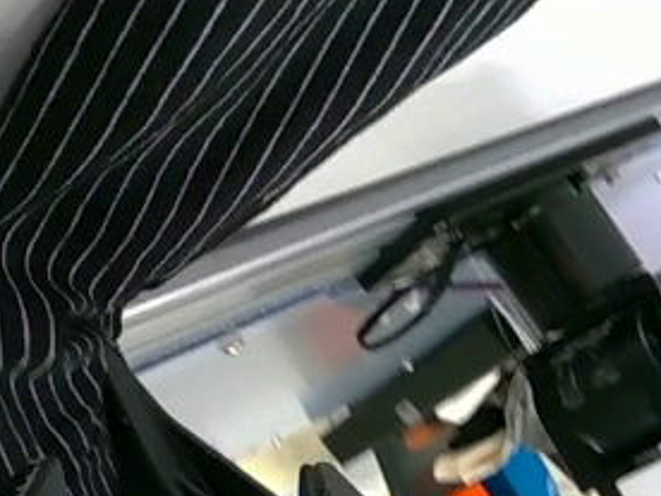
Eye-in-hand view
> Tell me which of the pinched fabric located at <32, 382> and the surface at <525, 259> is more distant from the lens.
the surface at <525, 259>
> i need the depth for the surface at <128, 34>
149 millimeters
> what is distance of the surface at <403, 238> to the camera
425 millimeters
